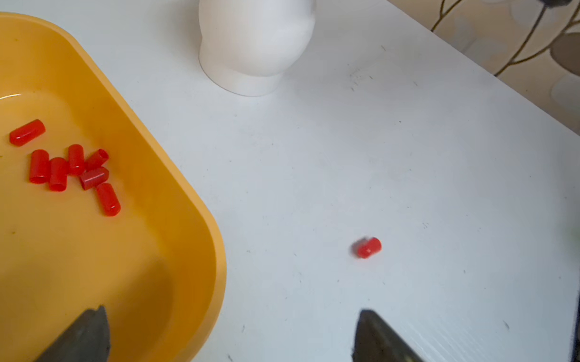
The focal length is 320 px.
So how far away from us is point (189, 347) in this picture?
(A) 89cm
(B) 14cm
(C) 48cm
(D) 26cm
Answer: B
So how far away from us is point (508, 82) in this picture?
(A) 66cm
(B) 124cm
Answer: A
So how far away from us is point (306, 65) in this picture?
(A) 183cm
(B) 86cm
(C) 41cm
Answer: C
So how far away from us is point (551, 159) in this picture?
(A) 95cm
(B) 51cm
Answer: B
